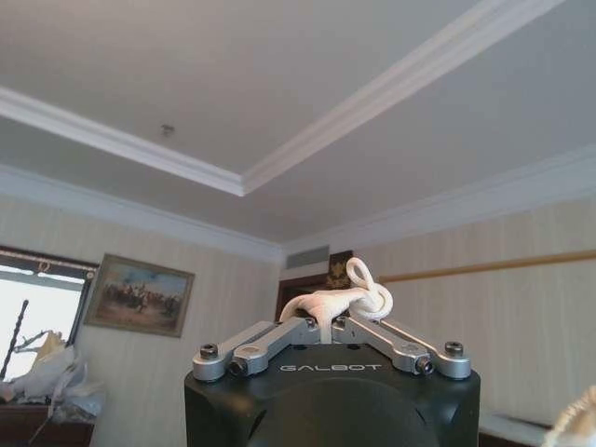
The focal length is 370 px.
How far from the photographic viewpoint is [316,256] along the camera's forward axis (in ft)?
11.741

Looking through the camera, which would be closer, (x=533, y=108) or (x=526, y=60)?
(x=526, y=60)

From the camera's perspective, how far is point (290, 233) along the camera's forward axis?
367.2cm

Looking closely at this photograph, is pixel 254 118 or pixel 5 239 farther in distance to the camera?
pixel 5 239

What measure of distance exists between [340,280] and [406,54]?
6.592ft

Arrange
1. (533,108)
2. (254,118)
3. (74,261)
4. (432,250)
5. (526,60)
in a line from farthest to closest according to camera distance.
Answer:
(74,261)
(432,250)
(254,118)
(533,108)
(526,60)

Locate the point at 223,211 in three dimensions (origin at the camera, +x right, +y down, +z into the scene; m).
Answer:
(-0.684, -0.146, 3.270)

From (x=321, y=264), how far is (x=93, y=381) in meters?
2.128

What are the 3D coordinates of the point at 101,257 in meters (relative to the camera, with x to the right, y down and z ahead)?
(-1.686, 0.249, 3.109)

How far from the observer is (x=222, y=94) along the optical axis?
6.301 feet

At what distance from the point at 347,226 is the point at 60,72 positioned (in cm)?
229.8

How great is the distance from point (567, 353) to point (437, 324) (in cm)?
71.6

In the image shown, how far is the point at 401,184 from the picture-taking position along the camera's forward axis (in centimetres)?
242.9

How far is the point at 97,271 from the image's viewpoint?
303.2cm

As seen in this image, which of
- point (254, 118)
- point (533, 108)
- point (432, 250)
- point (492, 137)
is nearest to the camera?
point (533, 108)

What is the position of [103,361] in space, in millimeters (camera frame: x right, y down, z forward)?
(-1595, 1087, 2962)

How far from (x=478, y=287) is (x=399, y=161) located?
874mm

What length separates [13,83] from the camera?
2016 mm

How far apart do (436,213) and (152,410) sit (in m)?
2.800

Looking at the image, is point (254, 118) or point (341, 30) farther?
point (254, 118)

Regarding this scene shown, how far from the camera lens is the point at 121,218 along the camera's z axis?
3263 mm

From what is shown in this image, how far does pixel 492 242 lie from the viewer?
2.158m

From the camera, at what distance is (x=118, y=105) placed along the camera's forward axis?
2.110m
